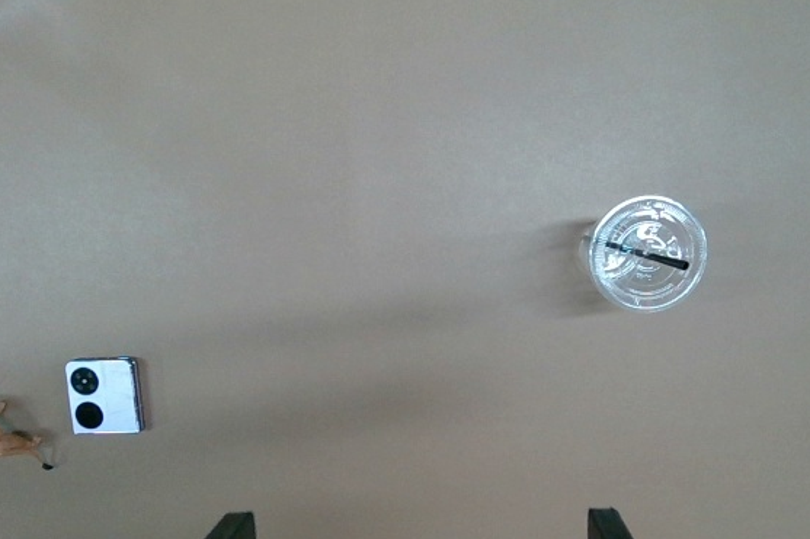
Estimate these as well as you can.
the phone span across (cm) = 8
